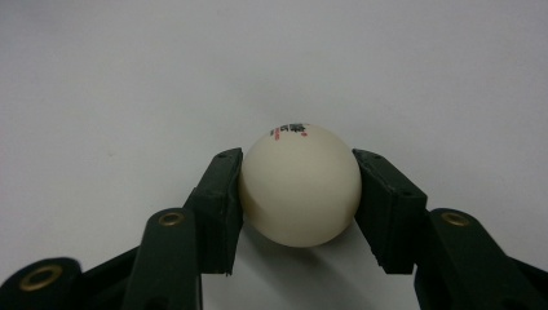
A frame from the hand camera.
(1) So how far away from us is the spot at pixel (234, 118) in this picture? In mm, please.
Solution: The spot at pixel (234, 118) sits about 129 millimetres away.
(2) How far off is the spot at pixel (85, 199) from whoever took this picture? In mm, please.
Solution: Depth: 111 millimetres.
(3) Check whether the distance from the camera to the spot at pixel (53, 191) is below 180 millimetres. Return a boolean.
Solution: true
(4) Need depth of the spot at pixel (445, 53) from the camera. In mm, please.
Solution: Somewhere near 149 millimetres.
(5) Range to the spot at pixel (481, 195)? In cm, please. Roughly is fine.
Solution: Looks like 12 centimetres.
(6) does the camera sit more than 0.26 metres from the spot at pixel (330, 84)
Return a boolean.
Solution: false
